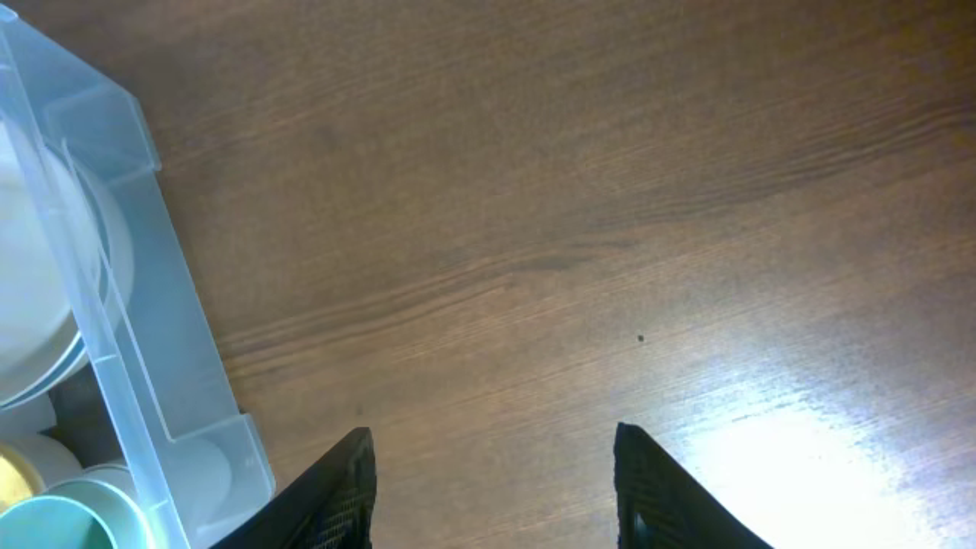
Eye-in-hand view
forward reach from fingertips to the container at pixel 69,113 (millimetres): 276
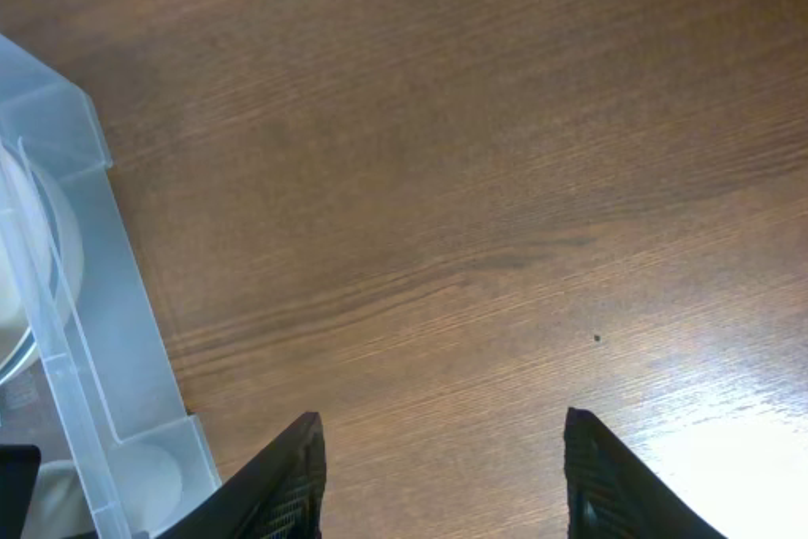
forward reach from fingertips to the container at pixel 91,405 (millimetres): 139
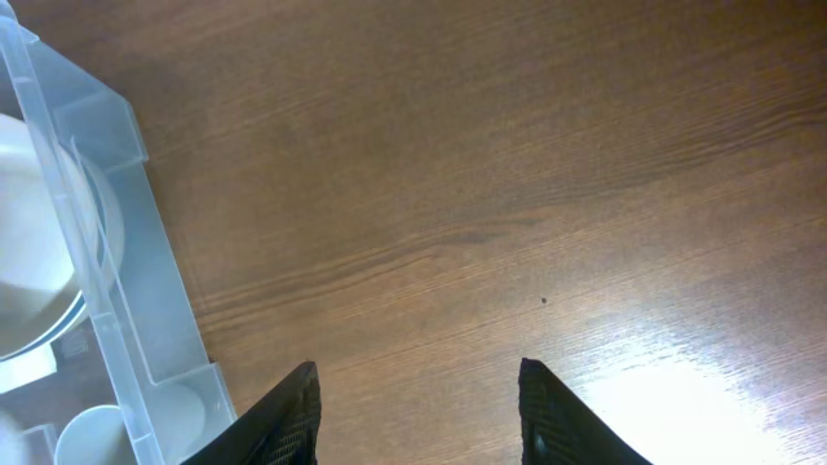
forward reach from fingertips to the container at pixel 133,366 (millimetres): 134
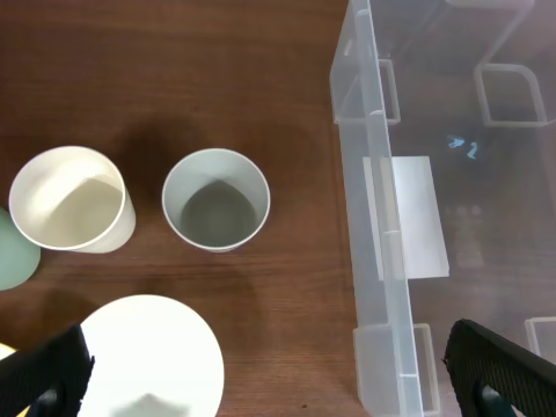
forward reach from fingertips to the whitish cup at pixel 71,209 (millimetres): 221
